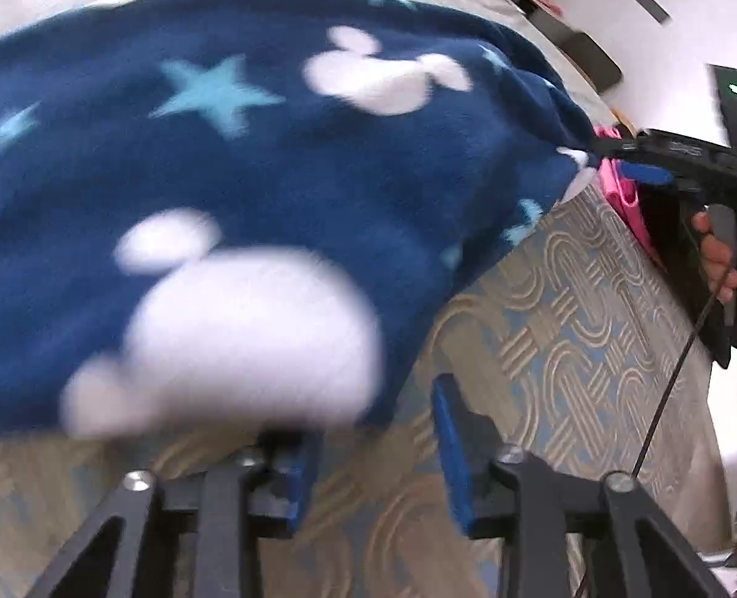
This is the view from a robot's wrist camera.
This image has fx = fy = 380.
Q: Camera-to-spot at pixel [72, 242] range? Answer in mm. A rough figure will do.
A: 101 mm
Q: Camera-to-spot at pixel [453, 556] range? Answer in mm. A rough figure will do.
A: 136 mm
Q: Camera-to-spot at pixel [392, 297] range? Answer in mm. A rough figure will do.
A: 118 mm
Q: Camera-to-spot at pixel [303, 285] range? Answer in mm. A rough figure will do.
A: 110 mm
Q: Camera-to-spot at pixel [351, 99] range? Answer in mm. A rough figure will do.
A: 144 mm
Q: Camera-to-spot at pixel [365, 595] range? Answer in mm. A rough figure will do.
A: 115 mm
